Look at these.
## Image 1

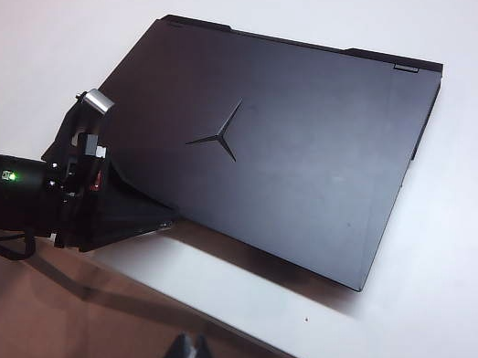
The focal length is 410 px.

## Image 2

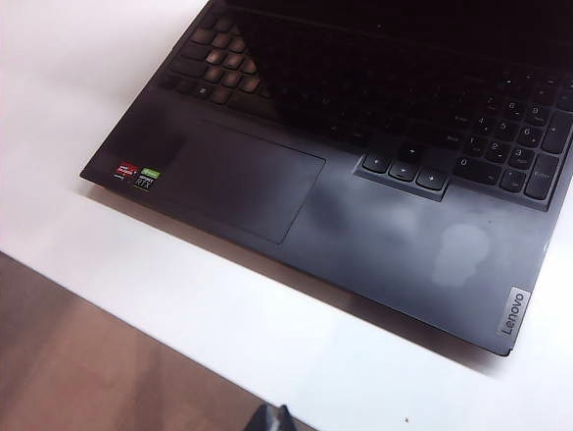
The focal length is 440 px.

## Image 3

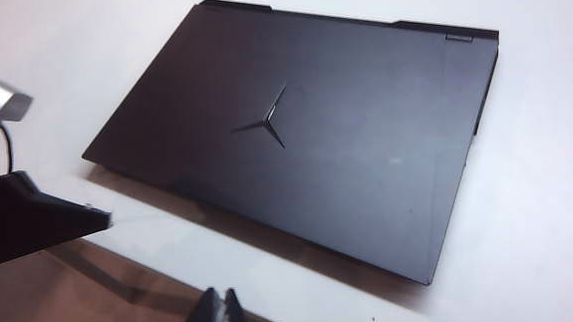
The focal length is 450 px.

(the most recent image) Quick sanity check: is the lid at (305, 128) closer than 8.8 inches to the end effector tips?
No.
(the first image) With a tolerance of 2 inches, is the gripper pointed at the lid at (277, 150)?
No.
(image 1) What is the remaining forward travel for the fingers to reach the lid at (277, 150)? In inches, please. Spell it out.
Twelve inches.
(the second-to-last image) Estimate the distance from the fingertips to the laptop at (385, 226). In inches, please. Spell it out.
Eight inches.
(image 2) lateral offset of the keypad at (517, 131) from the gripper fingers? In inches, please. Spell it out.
Right six inches.
